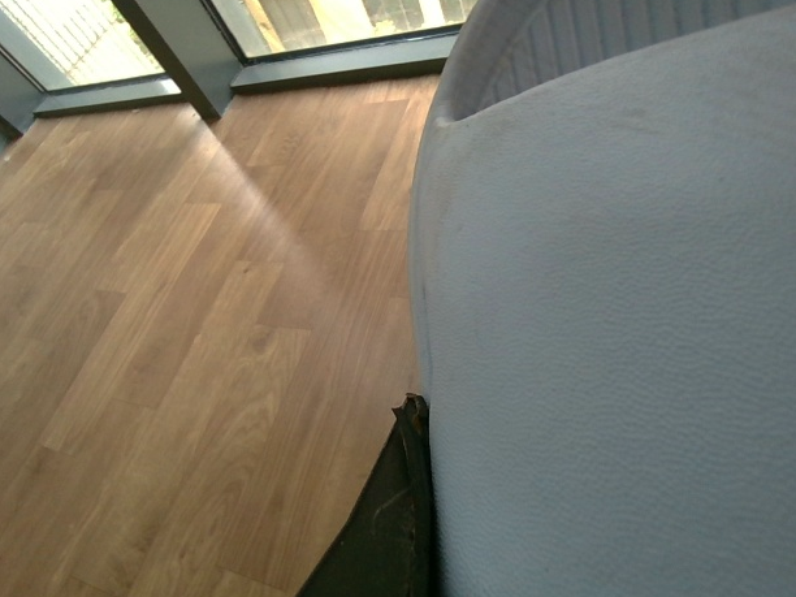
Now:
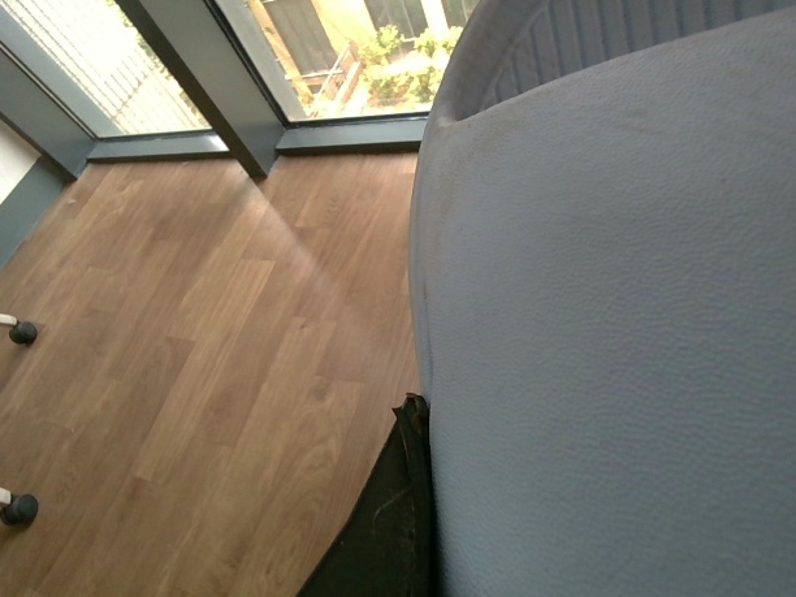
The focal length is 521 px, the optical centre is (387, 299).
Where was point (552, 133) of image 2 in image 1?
on the gripper
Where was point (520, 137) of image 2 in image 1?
on the gripper
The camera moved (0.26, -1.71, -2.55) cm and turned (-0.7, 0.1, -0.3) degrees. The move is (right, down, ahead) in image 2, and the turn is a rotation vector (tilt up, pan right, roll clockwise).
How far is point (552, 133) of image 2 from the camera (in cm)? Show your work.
Same point in image 1: it moves with the camera, so can't triangulate
Depth by eye ≈ 7.8 cm
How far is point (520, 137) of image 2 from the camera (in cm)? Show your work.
Same point in image 1: it moves with the camera, so can't triangulate
Depth by eye ≈ 8.2 cm
